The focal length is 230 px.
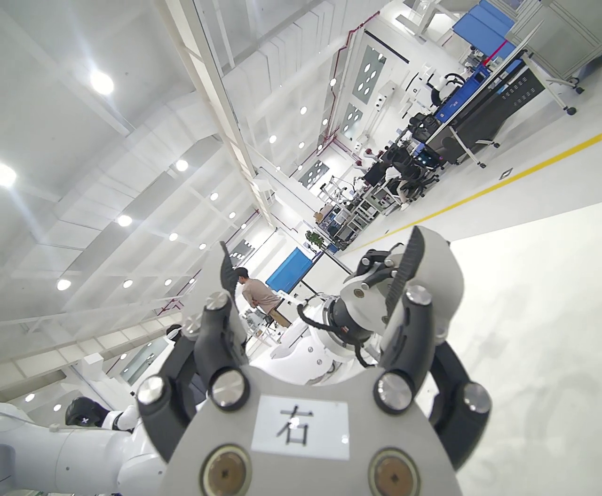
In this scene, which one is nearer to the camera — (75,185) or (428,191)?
(75,185)

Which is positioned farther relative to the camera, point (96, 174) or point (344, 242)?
point (344, 242)

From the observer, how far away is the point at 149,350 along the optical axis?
18.562 feet

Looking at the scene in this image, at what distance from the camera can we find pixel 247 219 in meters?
6.989

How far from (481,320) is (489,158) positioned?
3254mm

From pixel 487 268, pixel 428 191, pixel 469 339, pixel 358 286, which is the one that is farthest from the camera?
pixel 428 191

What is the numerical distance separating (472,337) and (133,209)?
4.580m

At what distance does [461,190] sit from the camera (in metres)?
2.782

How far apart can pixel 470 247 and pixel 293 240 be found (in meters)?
6.468

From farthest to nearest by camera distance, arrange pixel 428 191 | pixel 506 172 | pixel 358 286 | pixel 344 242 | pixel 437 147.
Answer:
pixel 344 242
pixel 428 191
pixel 437 147
pixel 506 172
pixel 358 286

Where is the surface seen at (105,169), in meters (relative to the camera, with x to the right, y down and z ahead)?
(-2.552, -0.842, 2.731)

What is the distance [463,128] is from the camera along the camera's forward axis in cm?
267.1

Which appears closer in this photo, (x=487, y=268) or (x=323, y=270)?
(x=487, y=268)

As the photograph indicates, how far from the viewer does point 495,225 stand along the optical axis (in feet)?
5.498

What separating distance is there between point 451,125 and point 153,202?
15.302ft

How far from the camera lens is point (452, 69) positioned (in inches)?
194.24

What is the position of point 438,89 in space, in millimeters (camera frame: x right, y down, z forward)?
(2008, -2134, 3187)

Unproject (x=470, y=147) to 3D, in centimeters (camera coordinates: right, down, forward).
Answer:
(215.4, -111.9, 278.1)

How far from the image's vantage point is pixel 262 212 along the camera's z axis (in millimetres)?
6898

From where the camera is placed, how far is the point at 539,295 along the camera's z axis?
282 millimetres

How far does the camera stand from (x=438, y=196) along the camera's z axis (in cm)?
341.1

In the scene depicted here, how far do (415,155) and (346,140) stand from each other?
9.801 feet

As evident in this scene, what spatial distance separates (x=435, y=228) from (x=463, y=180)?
86.4 cm
